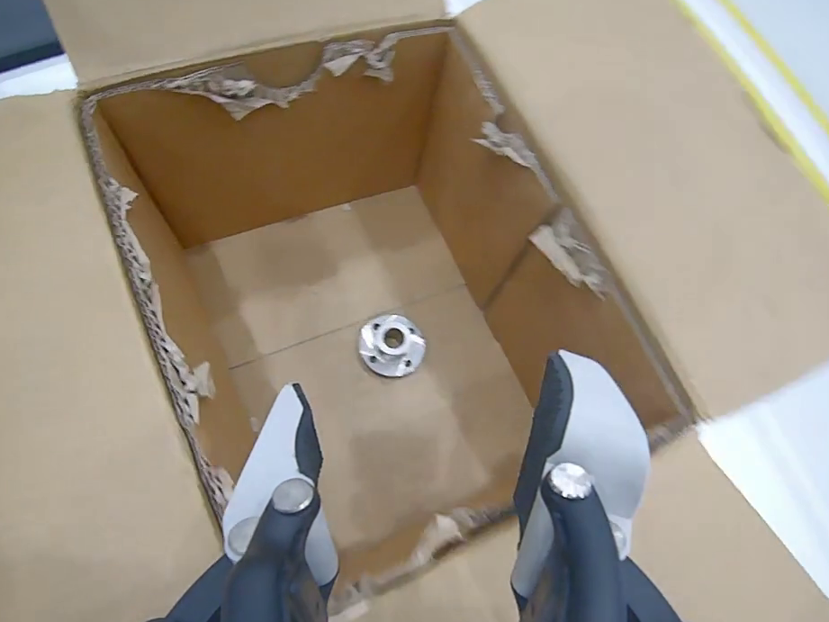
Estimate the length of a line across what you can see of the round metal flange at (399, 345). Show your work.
Actual span ≈ 5.6 cm
Edge pixels: (358, 345), (425, 345)
Apparent span = 425 − 358 = 67 px
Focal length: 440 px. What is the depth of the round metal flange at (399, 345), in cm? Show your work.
Depth = focal length × actual span ÷ apparent span = 440 × 5.6 ÷ 67 = 36.8 cm
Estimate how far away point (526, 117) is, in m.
0.266
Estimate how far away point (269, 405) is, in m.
0.347
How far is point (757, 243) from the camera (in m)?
0.240
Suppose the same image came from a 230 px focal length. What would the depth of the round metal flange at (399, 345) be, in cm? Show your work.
Depth = focal length × actual span ÷ apparent span = 230 × 5.6 ÷ 67 = 19.2 cm
